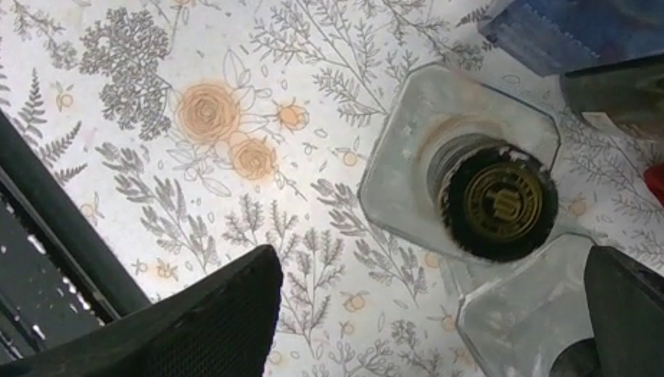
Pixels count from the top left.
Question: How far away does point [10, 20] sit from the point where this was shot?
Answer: About 0.436m from the camera.

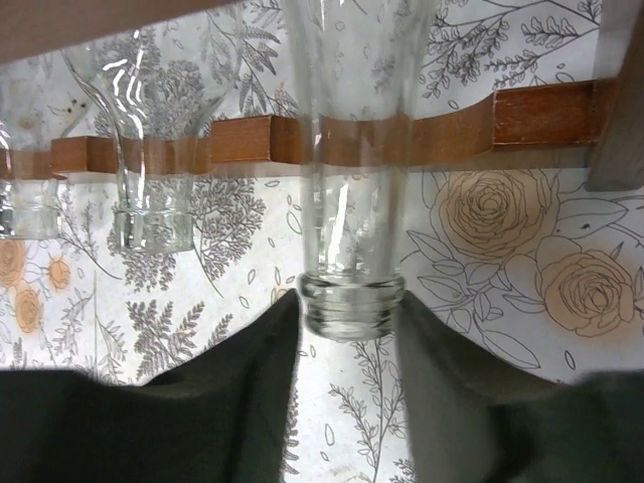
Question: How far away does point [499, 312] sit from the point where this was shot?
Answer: About 0.144m from the camera.

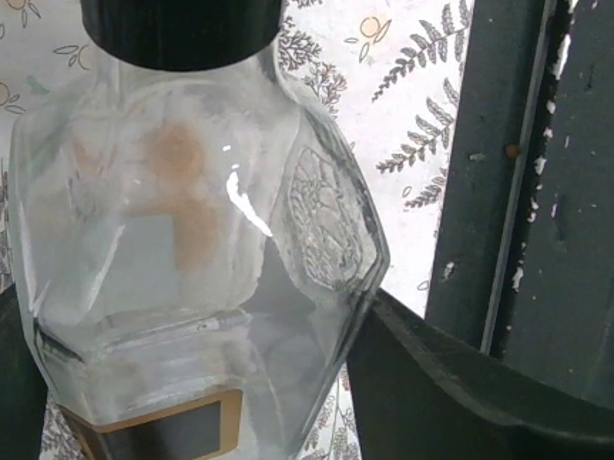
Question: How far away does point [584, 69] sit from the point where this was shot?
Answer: About 0.253m from the camera.

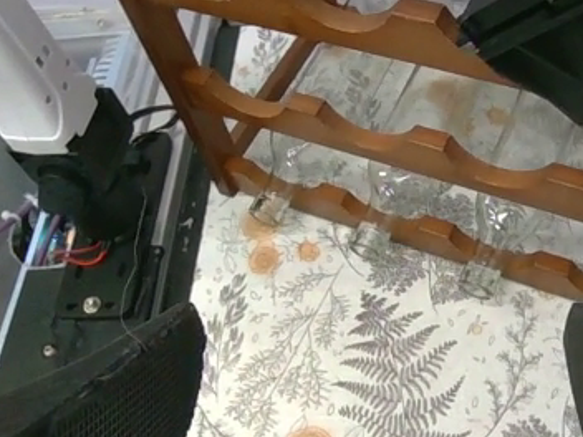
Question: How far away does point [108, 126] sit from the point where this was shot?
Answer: About 0.588m from the camera.

